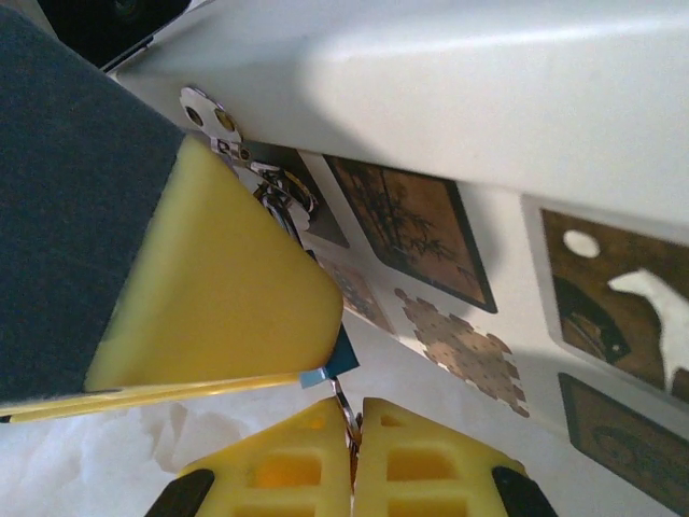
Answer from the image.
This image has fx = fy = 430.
* **pixel column 174, row 407 depth estimate:** 17 centimeters
* **true distance pixel column 346, row 315 to pixel column 311, row 479:** 9 centimeters
* **pixel column 311, row 479 range from camera:** 7 centimeters
* **depth at pixel column 359, row 345:** 15 centimeters
* **pixel column 346, row 315 distance to camera:** 16 centimeters
* **viewer distance to pixel column 466, row 396:** 13 centimeters
